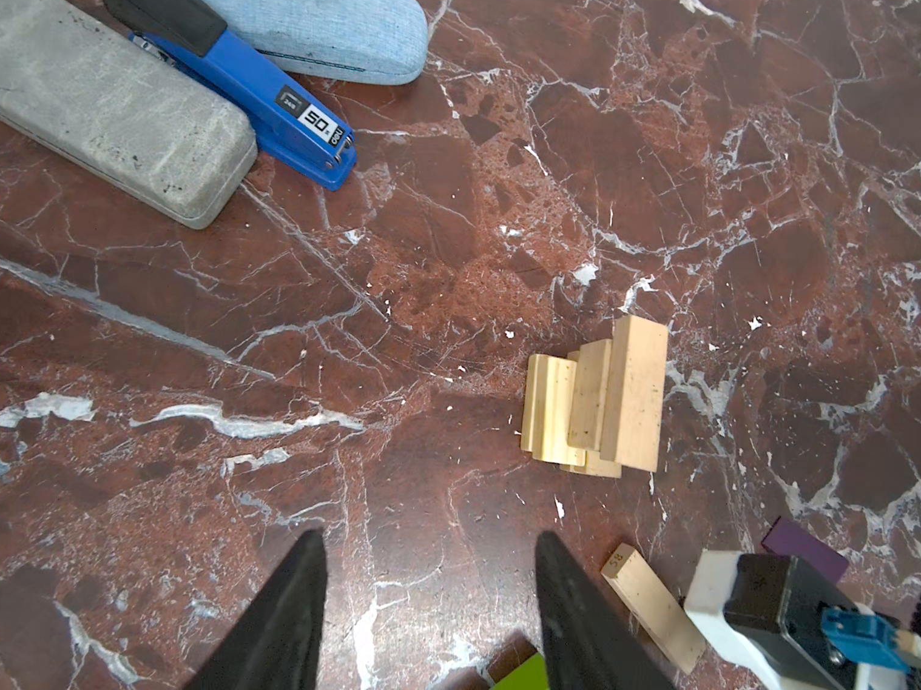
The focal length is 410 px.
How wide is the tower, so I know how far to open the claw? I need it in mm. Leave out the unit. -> 80
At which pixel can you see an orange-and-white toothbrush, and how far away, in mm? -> can't see any orange-and-white toothbrush
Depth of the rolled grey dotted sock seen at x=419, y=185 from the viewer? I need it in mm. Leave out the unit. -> rolled grey dotted sock not found
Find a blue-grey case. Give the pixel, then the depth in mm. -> x=309, y=20, 253 millimetres
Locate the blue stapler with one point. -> x=265, y=99
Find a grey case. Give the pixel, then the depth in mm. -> x=69, y=87, 217 millimetres
